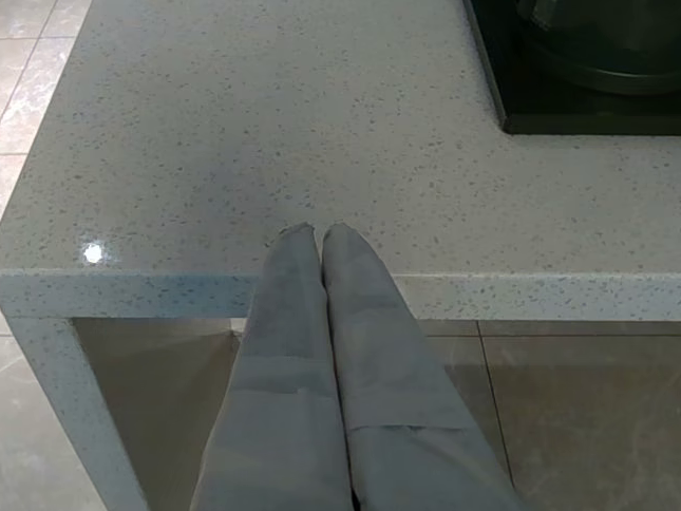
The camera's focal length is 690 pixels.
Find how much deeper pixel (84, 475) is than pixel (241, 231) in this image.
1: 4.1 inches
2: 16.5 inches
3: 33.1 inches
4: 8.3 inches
3: 33.1 inches
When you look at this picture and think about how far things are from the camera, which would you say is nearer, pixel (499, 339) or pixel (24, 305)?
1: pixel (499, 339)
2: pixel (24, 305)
2: pixel (24, 305)
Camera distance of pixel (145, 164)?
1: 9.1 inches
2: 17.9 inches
2: 17.9 inches
